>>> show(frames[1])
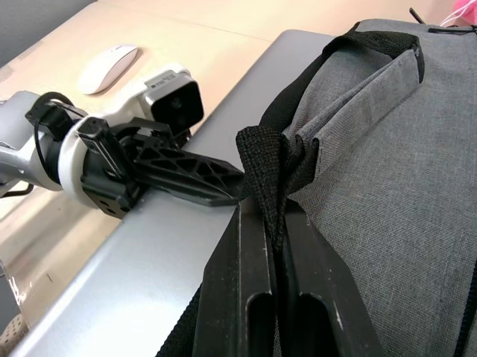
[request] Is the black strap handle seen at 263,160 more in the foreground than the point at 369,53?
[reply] Yes
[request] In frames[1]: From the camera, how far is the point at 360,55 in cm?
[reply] 16.0 cm from the camera.
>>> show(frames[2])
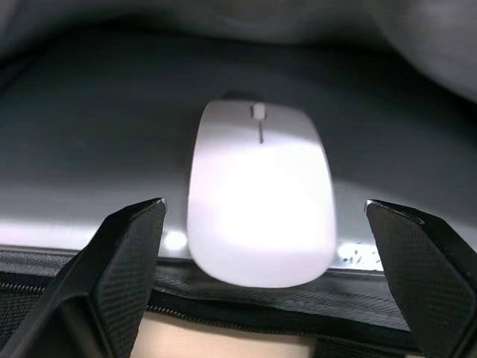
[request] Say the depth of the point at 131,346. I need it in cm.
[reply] The point at 131,346 sits about 7.0 cm away.
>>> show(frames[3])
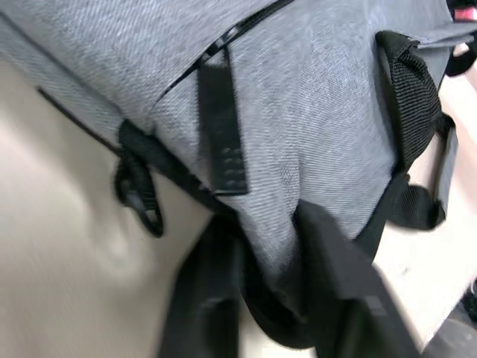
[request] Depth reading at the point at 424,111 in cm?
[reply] It's about 13.1 cm away.
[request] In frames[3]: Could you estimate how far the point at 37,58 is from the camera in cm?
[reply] Approximately 6.6 cm.
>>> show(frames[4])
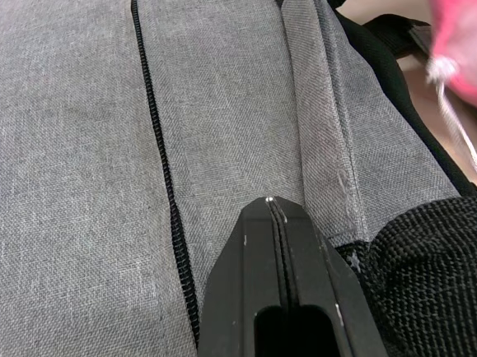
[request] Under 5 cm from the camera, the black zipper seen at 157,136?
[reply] No
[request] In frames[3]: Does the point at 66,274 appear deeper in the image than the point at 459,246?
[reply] No
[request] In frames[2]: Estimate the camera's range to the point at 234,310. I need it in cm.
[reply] 11.3 cm, roughly.
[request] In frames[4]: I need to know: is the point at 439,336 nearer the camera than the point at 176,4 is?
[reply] Yes
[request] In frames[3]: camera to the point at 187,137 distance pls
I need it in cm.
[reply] It's roughly 6.5 cm from the lens.
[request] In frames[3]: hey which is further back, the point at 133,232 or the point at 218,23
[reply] The farther one is the point at 133,232.
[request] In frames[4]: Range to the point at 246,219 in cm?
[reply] Depth: 7.9 cm.
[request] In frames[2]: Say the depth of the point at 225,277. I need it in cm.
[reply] 9.7 cm or so.
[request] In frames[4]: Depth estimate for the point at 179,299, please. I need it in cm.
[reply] Looks like 8.6 cm.
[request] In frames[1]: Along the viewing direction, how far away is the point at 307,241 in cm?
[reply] It's 6.9 cm away.
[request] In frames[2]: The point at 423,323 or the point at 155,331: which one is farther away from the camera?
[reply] The point at 155,331, by depth.
